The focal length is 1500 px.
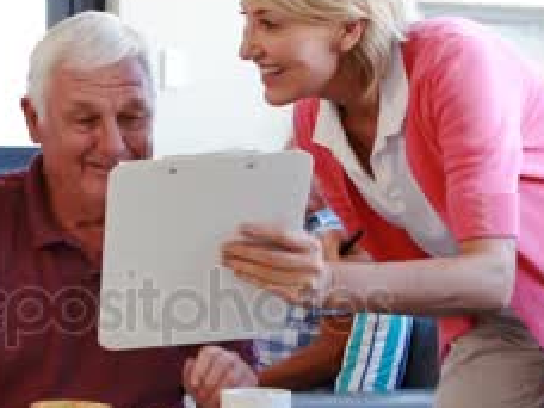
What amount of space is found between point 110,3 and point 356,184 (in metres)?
2.51

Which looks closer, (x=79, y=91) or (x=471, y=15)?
(x=79, y=91)

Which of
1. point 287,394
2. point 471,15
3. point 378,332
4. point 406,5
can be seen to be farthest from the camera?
point 471,15

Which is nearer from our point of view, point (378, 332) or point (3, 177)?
point (3, 177)

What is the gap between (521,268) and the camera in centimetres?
188

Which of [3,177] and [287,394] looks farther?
[3,177]

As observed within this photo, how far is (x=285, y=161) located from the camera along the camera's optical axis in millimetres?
1547

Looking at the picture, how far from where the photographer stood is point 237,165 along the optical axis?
5.09 feet

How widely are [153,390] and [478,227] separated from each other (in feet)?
1.59

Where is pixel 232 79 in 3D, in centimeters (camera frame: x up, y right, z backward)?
(36, -11, -436)

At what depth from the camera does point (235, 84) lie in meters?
4.36

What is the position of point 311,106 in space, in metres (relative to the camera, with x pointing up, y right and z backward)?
(0.13, 0.05, -2.05)

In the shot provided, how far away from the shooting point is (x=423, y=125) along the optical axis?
1.82 m

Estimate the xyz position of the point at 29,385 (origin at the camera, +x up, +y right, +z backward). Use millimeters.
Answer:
(-231, -308, -1906)

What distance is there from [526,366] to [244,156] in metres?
0.66

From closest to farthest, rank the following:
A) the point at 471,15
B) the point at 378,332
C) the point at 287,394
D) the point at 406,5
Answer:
the point at 287,394 → the point at 406,5 → the point at 378,332 → the point at 471,15

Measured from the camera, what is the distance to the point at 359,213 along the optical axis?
2.06 m

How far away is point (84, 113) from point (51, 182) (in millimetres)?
114

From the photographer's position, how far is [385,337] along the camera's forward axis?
3.16 m

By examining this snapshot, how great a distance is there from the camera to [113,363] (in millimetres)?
1925

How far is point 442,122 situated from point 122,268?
0.42m

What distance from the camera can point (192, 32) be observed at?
14.1 feet

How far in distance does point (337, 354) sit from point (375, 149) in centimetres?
124
